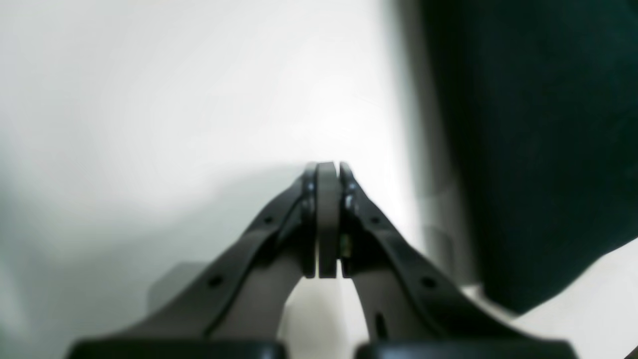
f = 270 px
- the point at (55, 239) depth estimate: 12.1 centimeters
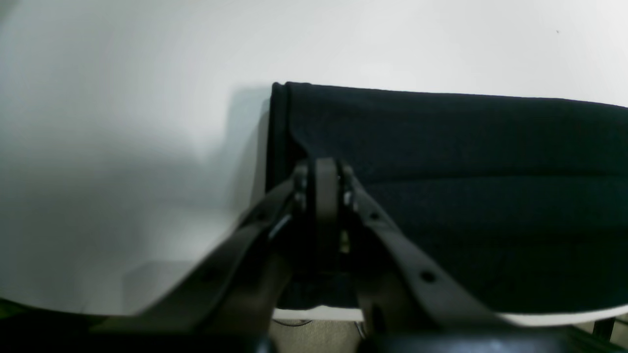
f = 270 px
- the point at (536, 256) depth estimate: 18.4 centimeters
